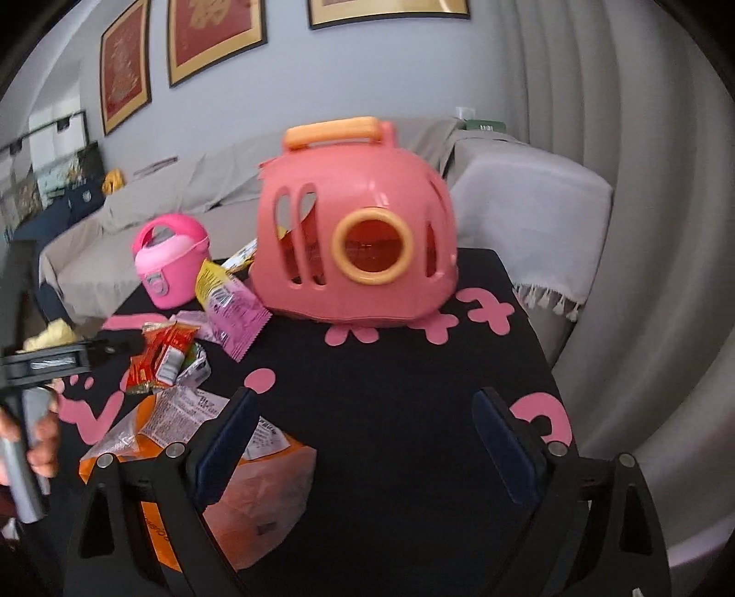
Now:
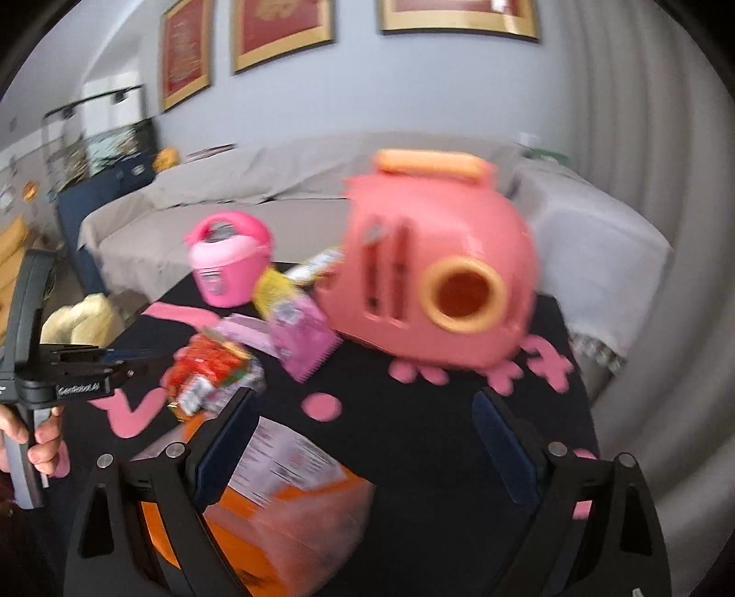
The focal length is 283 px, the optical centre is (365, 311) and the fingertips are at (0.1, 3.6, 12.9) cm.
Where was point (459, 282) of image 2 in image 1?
[368, 234]
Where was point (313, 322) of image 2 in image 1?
[244, 303]
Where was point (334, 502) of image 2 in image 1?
[276, 470]
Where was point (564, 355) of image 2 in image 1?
[506, 301]
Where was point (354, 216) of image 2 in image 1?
[266, 193]
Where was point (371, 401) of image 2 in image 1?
[304, 368]
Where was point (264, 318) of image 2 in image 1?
[203, 309]
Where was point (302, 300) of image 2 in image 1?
[234, 284]
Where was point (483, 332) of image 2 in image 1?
[398, 279]
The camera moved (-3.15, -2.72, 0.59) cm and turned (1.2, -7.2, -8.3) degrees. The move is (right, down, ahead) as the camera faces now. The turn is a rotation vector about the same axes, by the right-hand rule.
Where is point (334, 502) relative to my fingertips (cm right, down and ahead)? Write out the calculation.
In image 1: (276, 470)
Lens distortion: too large to triangulate
Depth by eye ≈ 14.1 cm
Right of the camera ≈ -1.9 cm
Down from the camera ≈ 11.5 cm
From the fingertips = (right, down, depth) − fingertips = (-1.9, 11.5, 14.1) − (0.1, 3.6, 12.9) = (-2.0, 7.9, 1.2) cm
Between the fingers? no
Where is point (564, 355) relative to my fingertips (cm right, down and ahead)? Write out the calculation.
In image 1: (506, 301)
Lens distortion: too large to triangulate
Depth by eye ≈ 24.2 cm
Right of the camera ≈ 20.9 cm
Down from the camera ≈ 4.6 cm
From the fingertips = (right, down, depth) − fingertips = (20.9, 4.6, 24.2) − (0.1, 3.6, 12.9) = (20.8, 1.0, 11.3) cm
Between the fingers? no
